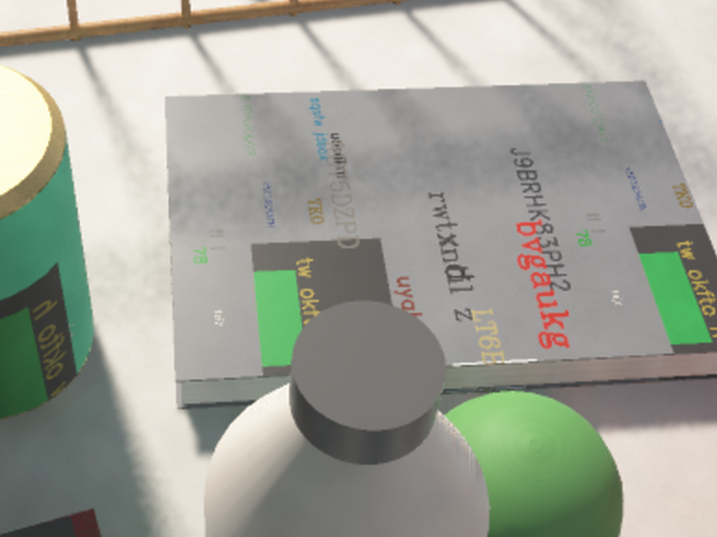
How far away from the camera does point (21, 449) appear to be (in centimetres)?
41.2

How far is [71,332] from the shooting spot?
0.41 metres

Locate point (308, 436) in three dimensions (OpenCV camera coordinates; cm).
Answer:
(-1.0, 3.3, 23.3)

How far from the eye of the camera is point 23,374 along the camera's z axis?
400mm

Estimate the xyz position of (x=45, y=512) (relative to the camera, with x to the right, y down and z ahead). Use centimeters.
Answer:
(-10.5, 8.2, 39.8)

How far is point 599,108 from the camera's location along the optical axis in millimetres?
517

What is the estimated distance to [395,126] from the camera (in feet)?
1.64

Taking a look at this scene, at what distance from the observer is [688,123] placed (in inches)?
21.41

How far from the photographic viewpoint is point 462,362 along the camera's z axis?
16.88 inches

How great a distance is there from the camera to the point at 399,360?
0.23 metres

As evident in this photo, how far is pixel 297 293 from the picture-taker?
441 millimetres
